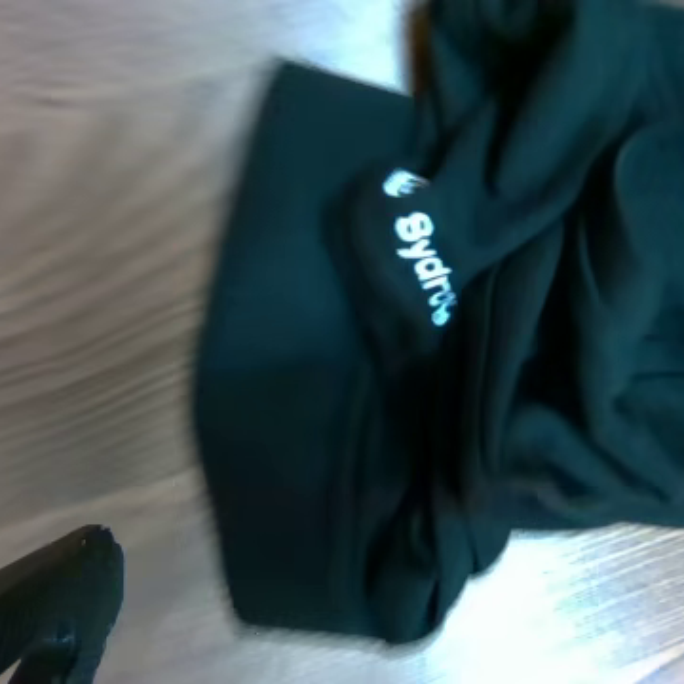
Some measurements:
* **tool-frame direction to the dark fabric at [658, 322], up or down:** Down
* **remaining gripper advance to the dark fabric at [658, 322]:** 6 inches
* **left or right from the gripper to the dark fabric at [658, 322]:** Right
